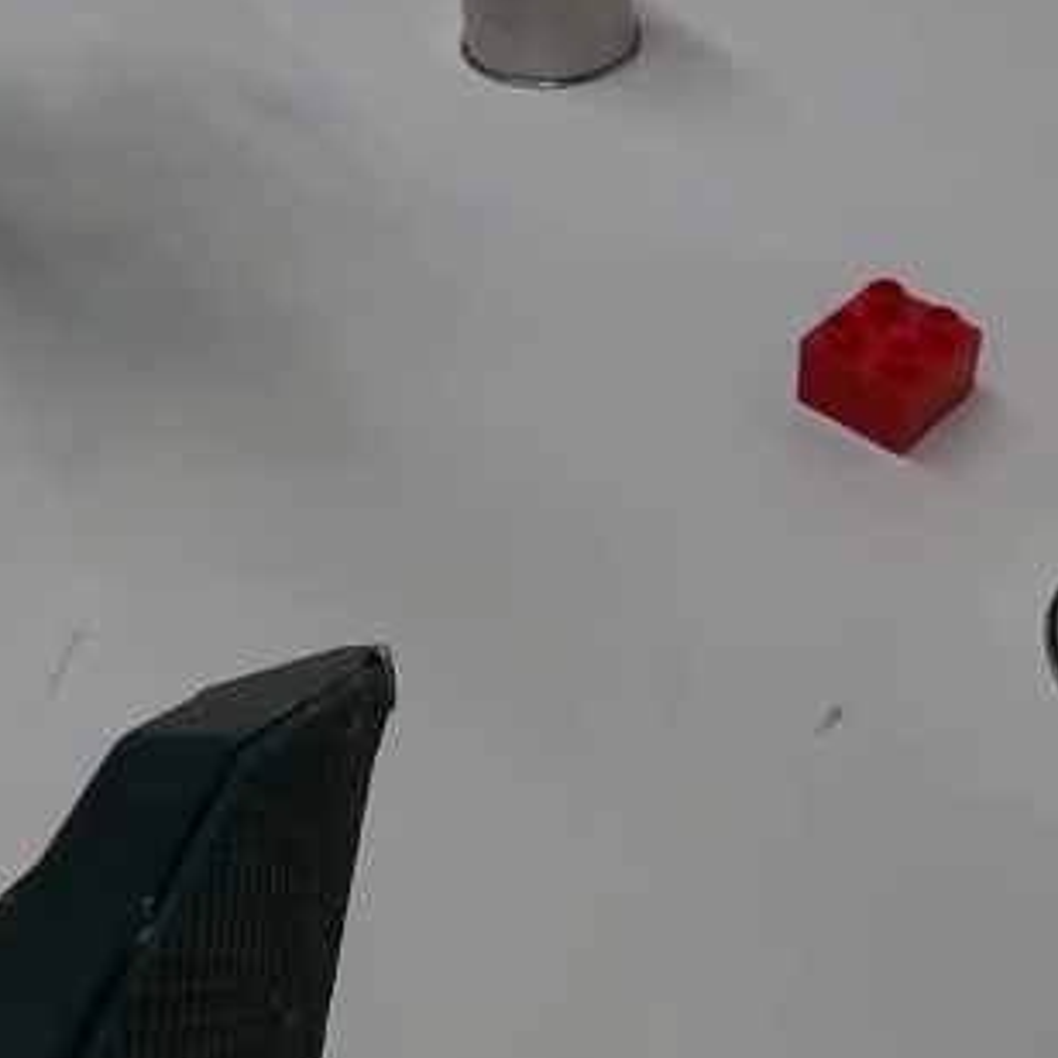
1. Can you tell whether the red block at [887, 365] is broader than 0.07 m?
Nope.
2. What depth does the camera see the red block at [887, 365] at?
Around 29.9 cm.
